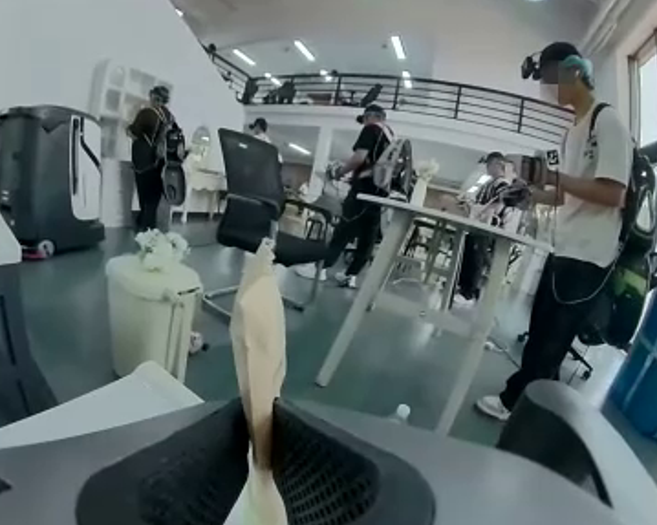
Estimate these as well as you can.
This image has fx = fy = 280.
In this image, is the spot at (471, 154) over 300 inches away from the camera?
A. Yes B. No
B. No
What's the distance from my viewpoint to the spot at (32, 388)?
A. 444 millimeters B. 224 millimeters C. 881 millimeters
A. 444 millimeters
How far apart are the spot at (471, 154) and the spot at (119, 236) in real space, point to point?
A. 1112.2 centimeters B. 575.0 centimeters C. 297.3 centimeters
B. 575.0 centimeters
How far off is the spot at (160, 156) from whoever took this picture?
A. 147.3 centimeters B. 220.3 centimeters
B. 220.3 centimeters
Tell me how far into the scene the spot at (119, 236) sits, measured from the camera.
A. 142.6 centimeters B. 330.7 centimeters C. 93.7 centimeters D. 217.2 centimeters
D. 217.2 centimeters
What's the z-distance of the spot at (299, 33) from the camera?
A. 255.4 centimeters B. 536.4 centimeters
B. 536.4 centimeters
